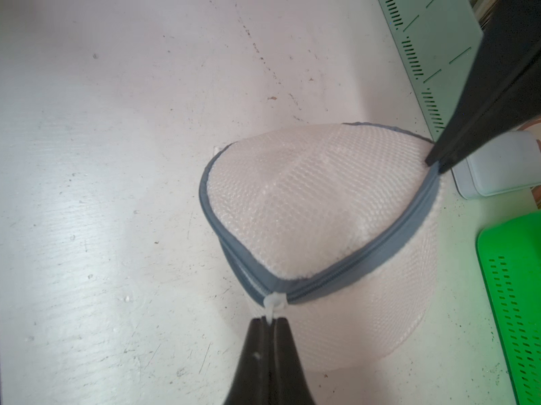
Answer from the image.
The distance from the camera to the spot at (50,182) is 17.0 centimetres.
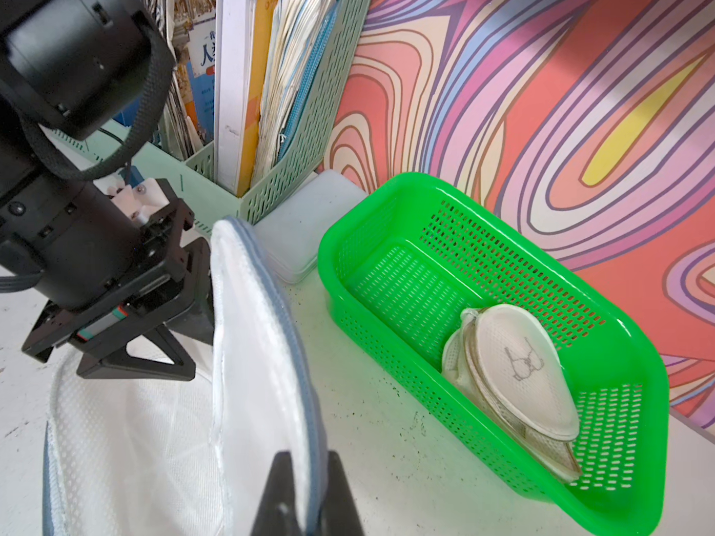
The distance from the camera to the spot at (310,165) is 55.2 centimetres.
